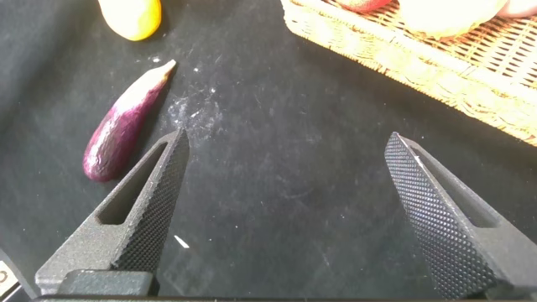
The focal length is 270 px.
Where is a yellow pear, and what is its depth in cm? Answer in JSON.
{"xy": [131, 17], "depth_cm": 32.6}
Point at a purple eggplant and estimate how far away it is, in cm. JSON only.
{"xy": [127, 122], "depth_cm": 32.1}
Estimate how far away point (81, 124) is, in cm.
38.2
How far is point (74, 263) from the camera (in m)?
0.067
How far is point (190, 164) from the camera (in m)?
0.320
